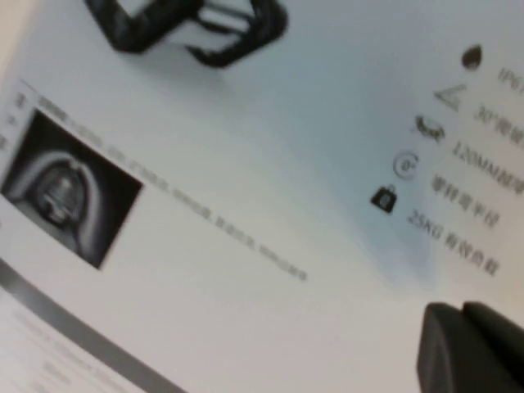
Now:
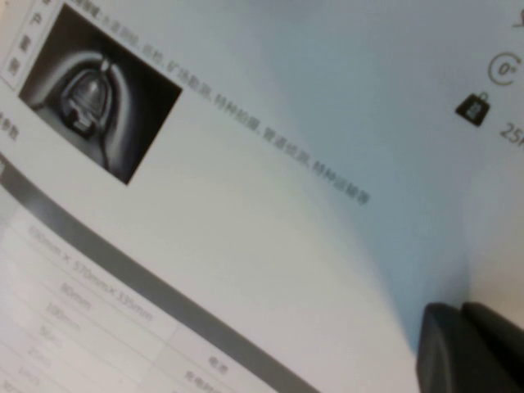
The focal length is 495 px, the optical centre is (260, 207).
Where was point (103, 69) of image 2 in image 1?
[73, 167]
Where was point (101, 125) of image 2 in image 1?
[75, 217]
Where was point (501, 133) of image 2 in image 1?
[408, 219]
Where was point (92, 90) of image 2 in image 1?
[64, 186]
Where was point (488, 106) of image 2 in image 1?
[395, 196]
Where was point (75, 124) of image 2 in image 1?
[51, 215]
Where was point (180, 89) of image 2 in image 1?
[141, 184]
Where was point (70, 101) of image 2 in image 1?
[45, 196]
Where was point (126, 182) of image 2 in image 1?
[97, 267]
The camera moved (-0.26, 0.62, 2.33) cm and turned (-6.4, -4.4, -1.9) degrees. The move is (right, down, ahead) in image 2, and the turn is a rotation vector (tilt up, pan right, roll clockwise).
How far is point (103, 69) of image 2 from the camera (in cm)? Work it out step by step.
In image 1: (73, 167)
Lens distortion: small
Without the rotation = (73, 167) rotated by (6.4, 4.4, 1.9) degrees = (115, 107)
Parallax in y = 107 - 69 = 38 px
Pixels from centre = 107 - 207 = -100 px
Depth = (focal length * move down - pixels from centre * move ahead) / parallax = (495 * 0.62 - (-100) * 2.33) / 38 = (306.9 - (-233)) / 38 = 539.9 / 38 = 14.2 cm
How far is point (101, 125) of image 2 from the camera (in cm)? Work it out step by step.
In image 1: (75, 217)
Lens distortion: small
Without the rotation = (75, 217) rotated by (6.4, 4.4, 1.9) degrees = (117, 157)
Parallax in y = 157 - 125 = 32 px
Pixels from centre = 157 - 207 = -50 px
Depth = (focal length * move down - pixels from centre * move ahead) / parallax = (495 * 0.62 - (-50) * 2.33) / 32 = (306.9 - (-116.5)) / 32 = 423.4 / 32 = 13.2 cm
